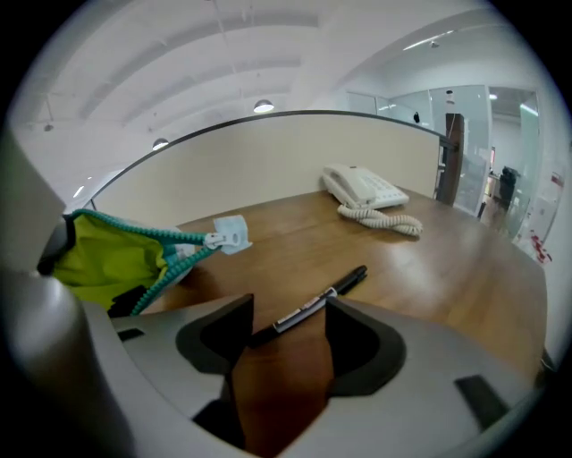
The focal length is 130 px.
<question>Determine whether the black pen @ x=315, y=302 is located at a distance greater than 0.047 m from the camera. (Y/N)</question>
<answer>Y</answer>
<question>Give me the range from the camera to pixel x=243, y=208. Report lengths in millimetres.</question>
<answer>About 414 mm from the camera.</answer>
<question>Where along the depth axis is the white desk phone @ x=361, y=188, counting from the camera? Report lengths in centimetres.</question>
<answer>25.7 cm or so.</answer>
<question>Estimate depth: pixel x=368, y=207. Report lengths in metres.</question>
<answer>Around 0.243 m.</answer>
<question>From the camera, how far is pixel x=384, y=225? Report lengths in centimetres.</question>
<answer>Looks like 19.4 cm.</answer>
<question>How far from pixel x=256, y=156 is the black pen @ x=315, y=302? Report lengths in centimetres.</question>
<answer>Somewhere around 40.1 cm.</answer>
